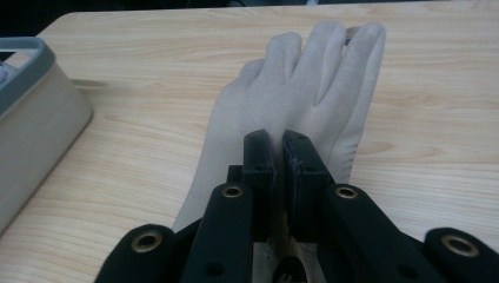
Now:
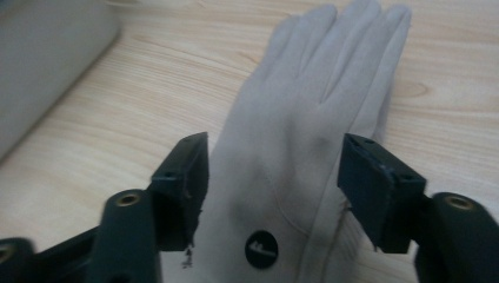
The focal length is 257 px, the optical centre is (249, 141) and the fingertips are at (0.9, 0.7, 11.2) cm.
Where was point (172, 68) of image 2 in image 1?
[141, 142]
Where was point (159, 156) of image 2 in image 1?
[138, 219]
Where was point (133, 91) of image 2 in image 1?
[109, 165]
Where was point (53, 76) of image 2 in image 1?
[38, 162]
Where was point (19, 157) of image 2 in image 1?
[10, 238]
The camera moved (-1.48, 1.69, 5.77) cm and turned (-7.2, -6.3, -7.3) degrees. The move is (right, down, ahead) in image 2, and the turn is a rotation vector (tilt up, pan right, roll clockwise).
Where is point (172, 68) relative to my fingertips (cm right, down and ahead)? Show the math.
Match in image 1: (141, 142)
Lens distortion: small
Without the rotation = (141, 142) rotated by (7.2, 6.3, 7.3) degrees = (175, 99)
Parallax in y = 99 − 68 = 31 px
Pixels from centre = 99 − 141 = -42 px
Depth = (focal length × move down − pixels from centre × move ahead) ÷ parallax = (257 × 1.69 − (-42) × 5.77) ÷ 31 = (434.33 − (-242.34)) ÷ 31 = 676.67 ÷ 31 = 21.8 cm
Right of the camera = (x − centre x) × depth ÷ focal length = (172 − 249) × 21.8 ÷ 257 = -6.5 cm
Down from the camera = (y − centre y) × depth ÷ focal length = (68 − 141) × 21.8 ÷ 257 = -6.2 cm
From the fingertips = (right, down, depth) − fingertips = (-6.5, -6.2, 21.8) − (0.9, 0.7, 11.2) = (-7.4, -6.9, 10.6) cm
Would the fingertips close on that exact spot? no
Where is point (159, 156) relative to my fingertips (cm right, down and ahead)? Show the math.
Match in image 1: (138, 219)
Lens distortion: small, but there's too little parallax to triangulate reliably
Depth by eye ≈ 17.5 cm
Right of the camera = (x − centre x) × depth ÷ focal length = (159 − 249) × 17.5 ÷ 257 = -6.1 cm
Down from the camera = (y − centre y) × depth ÷ focal length = (156 − 141) × 17.5 ÷ 257 = 1.0 cm
From the fingertips = (right, down, depth) − fingertips = (-6.1, 1.0, 17.5) − (0.9, 0.7, 11.2) = (-7.0, 0.3, 6.3) cm
Would the fingertips close on that exact spot? no
